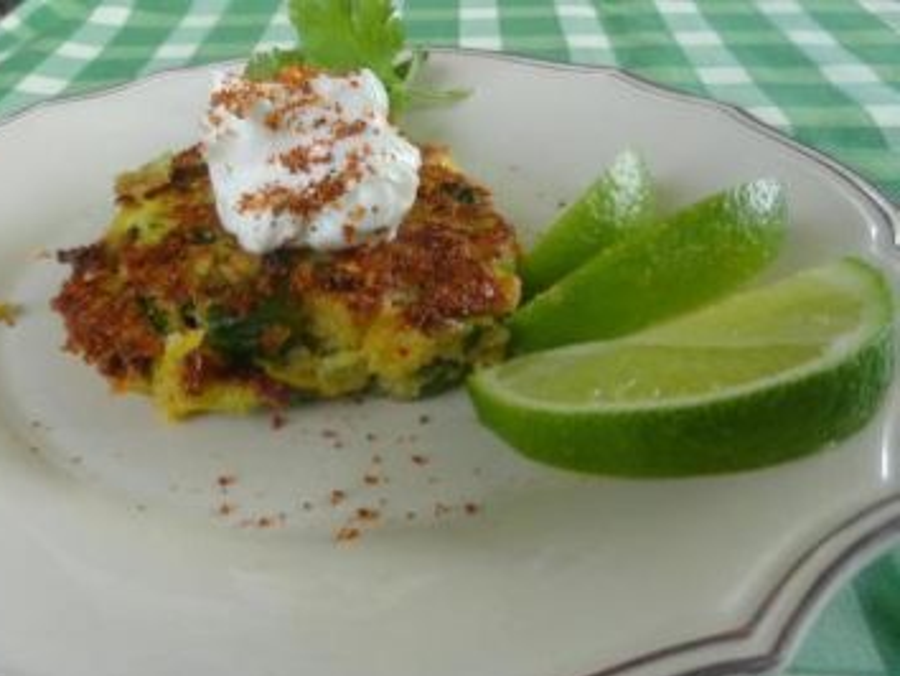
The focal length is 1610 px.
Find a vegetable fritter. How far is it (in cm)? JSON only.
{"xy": [288, 296], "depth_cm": 28.4}
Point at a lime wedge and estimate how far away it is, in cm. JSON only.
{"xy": [659, 270], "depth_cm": 26.9}
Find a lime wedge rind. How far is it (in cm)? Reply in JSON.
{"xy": [720, 412], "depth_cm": 23.3}
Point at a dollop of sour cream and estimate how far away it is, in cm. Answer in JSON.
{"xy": [306, 161], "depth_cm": 28.8}
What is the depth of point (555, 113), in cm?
33.3
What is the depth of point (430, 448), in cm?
27.2
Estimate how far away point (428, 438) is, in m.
0.274
